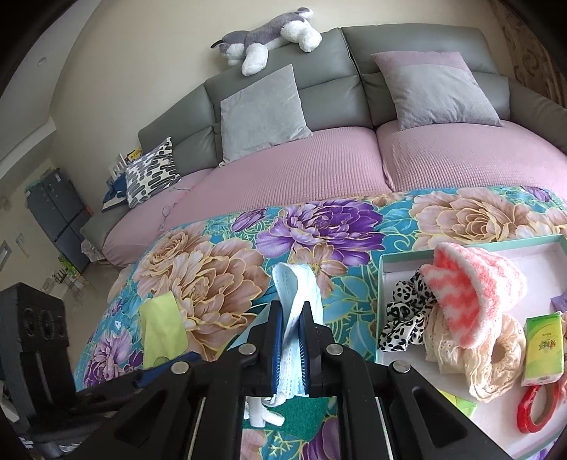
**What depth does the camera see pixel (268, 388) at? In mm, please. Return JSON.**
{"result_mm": 61}

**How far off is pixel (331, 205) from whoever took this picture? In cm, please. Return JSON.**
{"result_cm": 36.9}

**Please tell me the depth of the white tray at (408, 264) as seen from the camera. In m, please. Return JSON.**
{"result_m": 0.210}

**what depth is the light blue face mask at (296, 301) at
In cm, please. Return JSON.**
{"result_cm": 10.6}

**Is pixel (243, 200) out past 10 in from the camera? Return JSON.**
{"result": true}

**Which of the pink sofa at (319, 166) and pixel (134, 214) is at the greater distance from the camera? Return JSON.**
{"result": "pixel (134, 214)"}

